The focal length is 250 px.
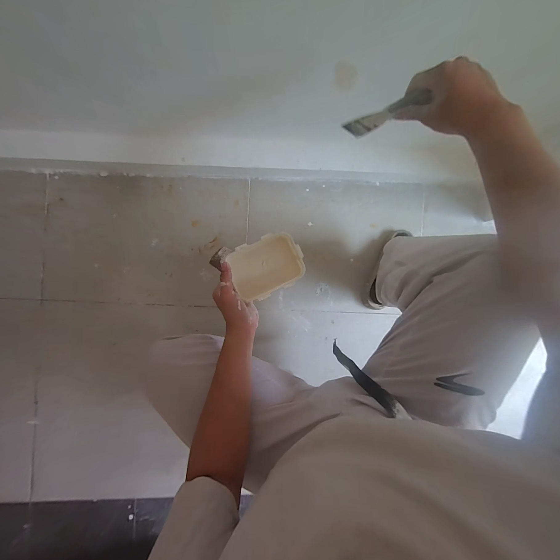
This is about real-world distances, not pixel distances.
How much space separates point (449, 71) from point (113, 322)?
0.920 metres

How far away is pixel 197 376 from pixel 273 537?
0.317 m

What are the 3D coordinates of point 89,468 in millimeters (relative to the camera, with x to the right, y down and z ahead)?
(-586, 580, 756)

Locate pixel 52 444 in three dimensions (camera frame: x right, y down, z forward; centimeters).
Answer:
(-68.2, 49.2, 73.4)

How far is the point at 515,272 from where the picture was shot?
298mm

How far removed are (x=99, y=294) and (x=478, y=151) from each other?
93.6cm

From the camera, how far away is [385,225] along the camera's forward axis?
0.837m

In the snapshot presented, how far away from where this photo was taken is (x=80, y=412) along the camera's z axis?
2.459ft

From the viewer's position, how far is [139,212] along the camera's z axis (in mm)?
755

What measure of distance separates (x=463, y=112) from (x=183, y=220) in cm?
70.5

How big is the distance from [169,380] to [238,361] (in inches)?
5.69

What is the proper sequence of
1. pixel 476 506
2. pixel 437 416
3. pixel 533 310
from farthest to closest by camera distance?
1. pixel 437 416
2. pixel 533 310
3. pixel 476 506

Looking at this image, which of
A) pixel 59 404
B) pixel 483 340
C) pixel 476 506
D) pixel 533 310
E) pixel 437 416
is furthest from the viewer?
pixel 59 404

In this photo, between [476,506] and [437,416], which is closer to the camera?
[476,506]

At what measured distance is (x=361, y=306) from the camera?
32.09 inches

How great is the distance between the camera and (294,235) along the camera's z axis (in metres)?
0.804

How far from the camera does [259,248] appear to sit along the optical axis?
1.547ft

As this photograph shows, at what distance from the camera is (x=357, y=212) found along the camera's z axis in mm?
828

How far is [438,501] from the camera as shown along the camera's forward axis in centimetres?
19.9

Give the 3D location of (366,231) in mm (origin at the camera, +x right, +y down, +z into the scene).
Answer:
(293, -166, 835)

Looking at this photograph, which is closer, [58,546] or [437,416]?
[437,416]

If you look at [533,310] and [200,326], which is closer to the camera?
[533,310]

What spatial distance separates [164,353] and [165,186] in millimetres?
535
